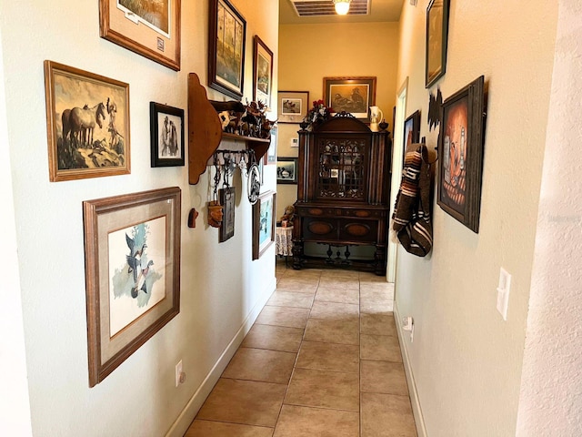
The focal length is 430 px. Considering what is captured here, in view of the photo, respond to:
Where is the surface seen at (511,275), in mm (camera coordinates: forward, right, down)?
(1010, 515, 133)

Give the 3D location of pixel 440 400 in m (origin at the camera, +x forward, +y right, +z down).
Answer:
(1.74, 0.60, 0.73)

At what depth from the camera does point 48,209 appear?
1149 mm

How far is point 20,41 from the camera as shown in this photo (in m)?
1.03

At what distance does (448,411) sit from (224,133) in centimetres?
155

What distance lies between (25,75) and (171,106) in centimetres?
81

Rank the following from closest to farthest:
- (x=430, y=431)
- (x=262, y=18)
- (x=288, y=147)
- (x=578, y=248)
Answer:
(x=578, y=248) < (x=430, y=431) < (x=262, y=18) < (x=288, y=147)

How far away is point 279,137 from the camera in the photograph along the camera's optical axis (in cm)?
536

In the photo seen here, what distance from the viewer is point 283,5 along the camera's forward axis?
453cm

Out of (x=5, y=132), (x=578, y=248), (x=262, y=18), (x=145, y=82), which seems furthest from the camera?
(x=262, y=18)

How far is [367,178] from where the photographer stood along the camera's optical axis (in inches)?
192

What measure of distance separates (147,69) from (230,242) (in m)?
1.35

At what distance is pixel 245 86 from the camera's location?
2902 millimetres

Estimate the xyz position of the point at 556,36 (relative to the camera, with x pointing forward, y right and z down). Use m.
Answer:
(0.82, 0.51, -0.34)

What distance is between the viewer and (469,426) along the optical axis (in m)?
1.30

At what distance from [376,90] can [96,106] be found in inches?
167

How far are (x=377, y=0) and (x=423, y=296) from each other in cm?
318

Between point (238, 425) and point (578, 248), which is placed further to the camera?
point (238, 425)

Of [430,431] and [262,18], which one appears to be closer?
[430,431]

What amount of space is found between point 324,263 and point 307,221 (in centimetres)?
58

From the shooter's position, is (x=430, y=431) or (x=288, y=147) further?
(x=288, y=147)

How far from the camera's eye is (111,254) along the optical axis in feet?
4.72

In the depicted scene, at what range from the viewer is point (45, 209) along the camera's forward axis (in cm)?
114
